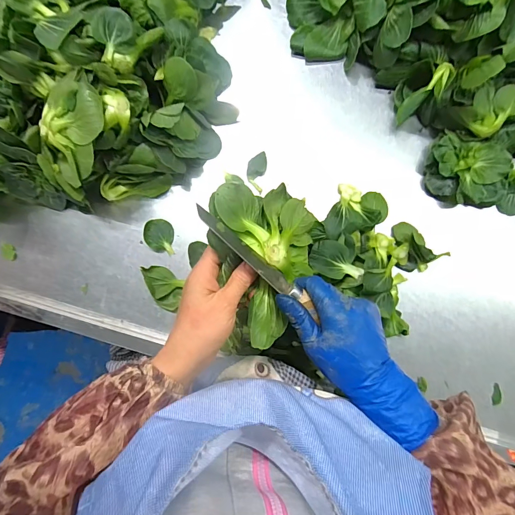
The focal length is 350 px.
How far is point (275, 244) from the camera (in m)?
0.32
